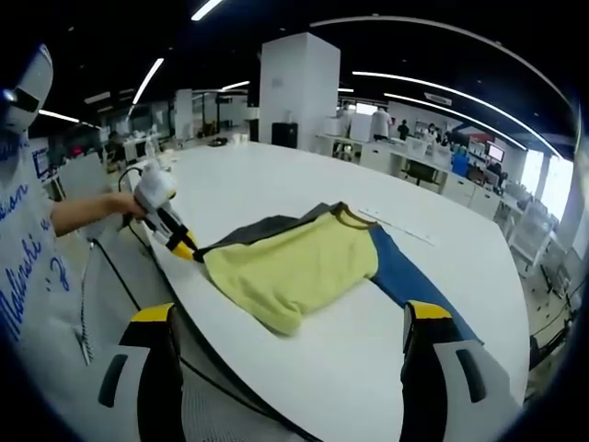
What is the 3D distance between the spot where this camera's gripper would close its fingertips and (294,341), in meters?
0.182

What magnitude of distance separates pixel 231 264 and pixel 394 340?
34.0 centimetres

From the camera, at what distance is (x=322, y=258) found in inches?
16.30

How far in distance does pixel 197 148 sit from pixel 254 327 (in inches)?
66.28

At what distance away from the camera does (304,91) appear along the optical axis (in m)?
2.458

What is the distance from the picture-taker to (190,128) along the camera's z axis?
5.136 m

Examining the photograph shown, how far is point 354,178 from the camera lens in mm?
924

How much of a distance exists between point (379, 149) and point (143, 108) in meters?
6.250

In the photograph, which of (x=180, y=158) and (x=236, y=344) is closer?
(x=236, y=344)

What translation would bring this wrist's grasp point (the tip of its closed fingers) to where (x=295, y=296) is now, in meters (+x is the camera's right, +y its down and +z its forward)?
(-0.004, 0.066, 0.176)

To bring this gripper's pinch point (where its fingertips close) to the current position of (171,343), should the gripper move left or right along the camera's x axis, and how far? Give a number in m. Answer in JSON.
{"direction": "left", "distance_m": 0.070}

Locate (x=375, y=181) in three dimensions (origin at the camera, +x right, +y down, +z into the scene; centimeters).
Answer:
(42.3, -20.3, 90.8)

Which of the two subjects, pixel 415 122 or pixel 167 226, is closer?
pixel 167 226

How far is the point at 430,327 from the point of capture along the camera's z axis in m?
0.065

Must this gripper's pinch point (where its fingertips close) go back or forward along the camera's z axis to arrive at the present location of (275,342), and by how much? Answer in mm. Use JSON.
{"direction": "forward", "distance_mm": 128}

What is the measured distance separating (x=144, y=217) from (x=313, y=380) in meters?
0.393

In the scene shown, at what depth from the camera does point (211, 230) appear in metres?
0.491

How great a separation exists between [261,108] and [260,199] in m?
3.124

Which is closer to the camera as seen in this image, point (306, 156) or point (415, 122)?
point (306, 156)

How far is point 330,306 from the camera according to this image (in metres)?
0.317

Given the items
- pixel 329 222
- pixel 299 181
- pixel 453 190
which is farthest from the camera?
pixel 453 190

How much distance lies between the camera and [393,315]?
0.292 meters

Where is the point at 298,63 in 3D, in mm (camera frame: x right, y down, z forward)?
(112, -2464, 2278)

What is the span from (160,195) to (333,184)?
2.265ft

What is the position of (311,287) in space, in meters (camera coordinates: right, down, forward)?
(0.035, 0.116, 0.329)

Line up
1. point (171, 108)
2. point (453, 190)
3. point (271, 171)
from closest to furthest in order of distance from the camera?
point (271, 171)
point (453, 190)
point (171, 108)

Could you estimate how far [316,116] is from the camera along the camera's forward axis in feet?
9.299
